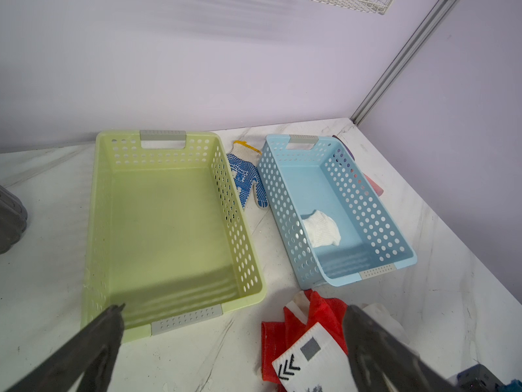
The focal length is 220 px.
Query: to avoid bumping into the blue dotted glove, should the gripper go left or right?
Result: left
Query: Imagine the robot picked up the blue dotted glove and placed it at the green basket at (172, 262). Would it have moved the object closer to the camera or farther from the camera?
Result: closer
Query: Does the green basket at (172, 262) show up to the right of the hand in the frame?
Result: no
Query: Which vertical direction in the frame gets the blue dotted glove over to the green basket at (172, 262)?
Result: down
